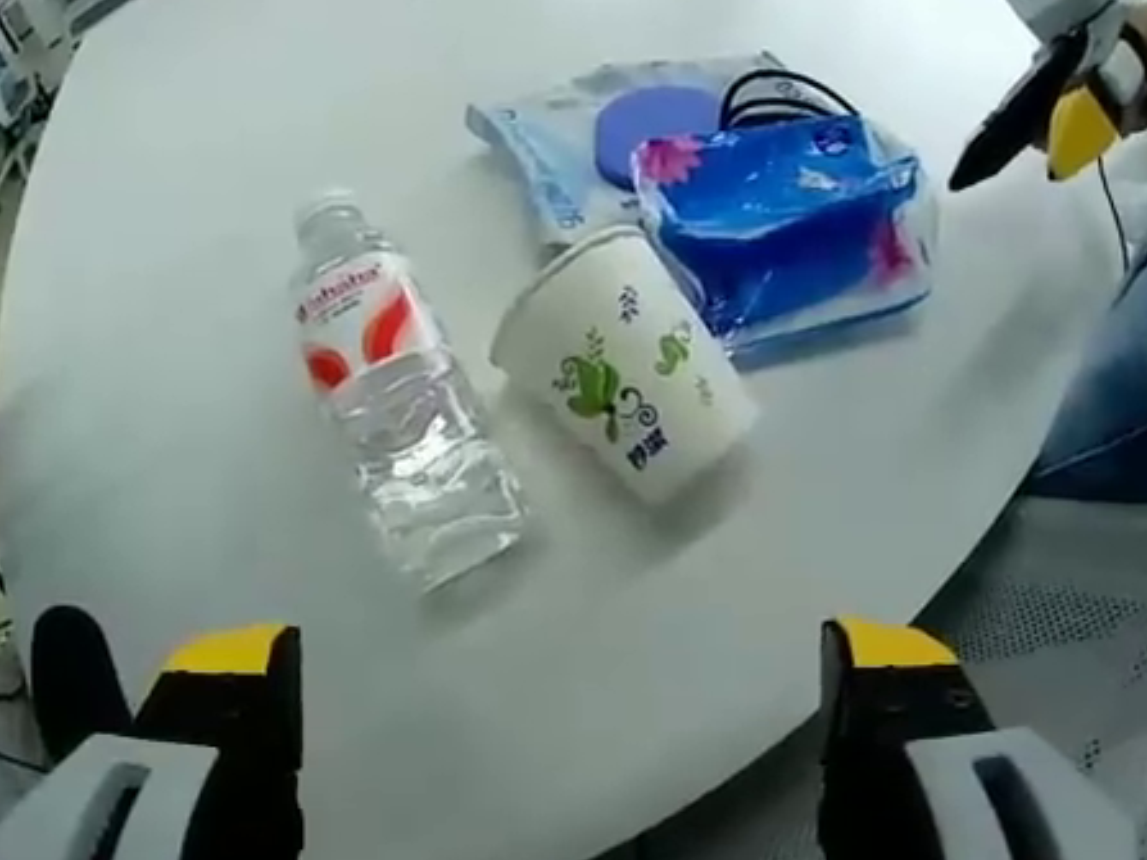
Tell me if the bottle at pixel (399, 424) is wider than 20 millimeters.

yes

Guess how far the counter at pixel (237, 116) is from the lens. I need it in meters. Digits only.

0.320

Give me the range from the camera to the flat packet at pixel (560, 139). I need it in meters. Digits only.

0.270

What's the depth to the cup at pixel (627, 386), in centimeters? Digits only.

16.8

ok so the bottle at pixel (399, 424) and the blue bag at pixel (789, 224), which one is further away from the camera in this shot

blue bag

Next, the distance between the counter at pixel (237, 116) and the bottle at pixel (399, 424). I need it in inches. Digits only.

12.9

